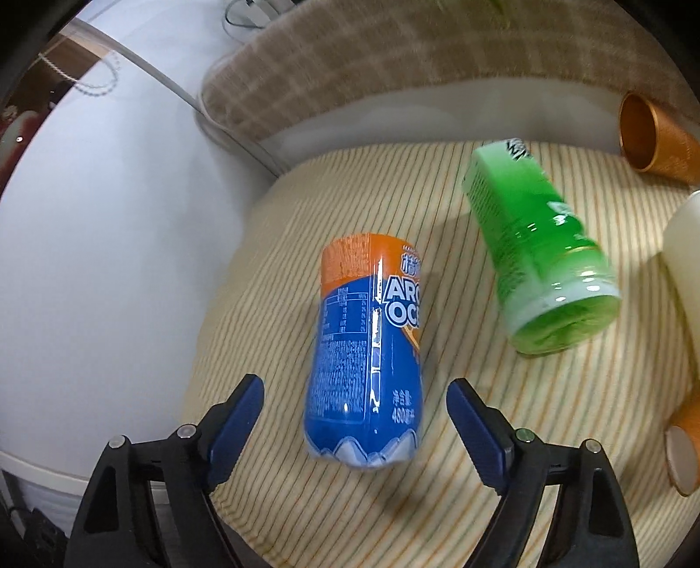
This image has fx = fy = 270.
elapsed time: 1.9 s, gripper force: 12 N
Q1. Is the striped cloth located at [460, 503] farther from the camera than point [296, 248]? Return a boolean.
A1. false

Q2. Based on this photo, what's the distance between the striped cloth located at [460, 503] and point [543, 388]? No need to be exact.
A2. around 8 centimetres

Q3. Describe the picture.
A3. A black gripper reaches towards a blue and orange bottle on a striped cloth, with a green bottle and orange-brown cup-like objects nearby.

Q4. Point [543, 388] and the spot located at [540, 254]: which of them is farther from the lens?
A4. point [543, 388]

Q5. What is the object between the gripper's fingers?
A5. It is a drink bottle with a printed label.

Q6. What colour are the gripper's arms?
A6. Mostly black

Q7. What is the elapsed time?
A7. 1.9 s

